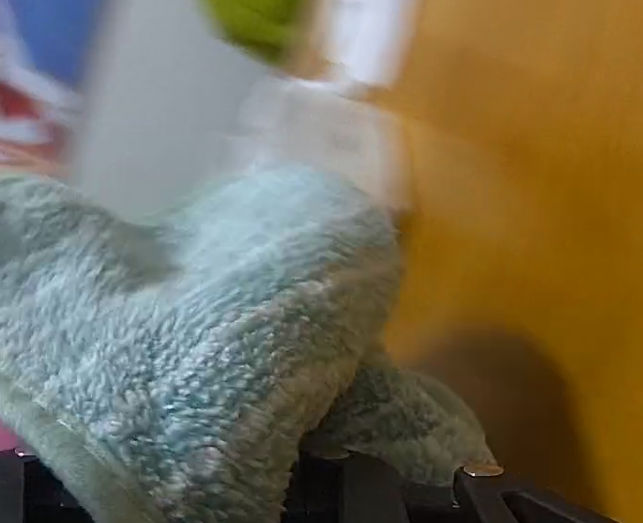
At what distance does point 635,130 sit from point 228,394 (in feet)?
0.505

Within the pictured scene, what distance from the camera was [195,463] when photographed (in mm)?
102

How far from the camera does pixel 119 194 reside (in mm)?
1812

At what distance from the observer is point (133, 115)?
5.705ft

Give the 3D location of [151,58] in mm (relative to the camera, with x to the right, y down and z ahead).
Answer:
(-417, -517, 1688)

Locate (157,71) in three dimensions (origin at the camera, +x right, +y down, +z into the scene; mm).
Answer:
(-406, -485, 1705)

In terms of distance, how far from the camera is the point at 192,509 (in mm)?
101

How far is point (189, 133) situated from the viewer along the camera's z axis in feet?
5.852

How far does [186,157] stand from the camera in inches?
71.10

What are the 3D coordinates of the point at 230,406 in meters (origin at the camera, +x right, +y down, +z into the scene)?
(-0.014, 0.022, 0.106)

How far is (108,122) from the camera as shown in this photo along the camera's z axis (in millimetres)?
1732

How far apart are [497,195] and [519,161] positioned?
0.017m

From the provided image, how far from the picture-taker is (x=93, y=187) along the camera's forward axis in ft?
5.870

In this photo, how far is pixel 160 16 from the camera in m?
1.647
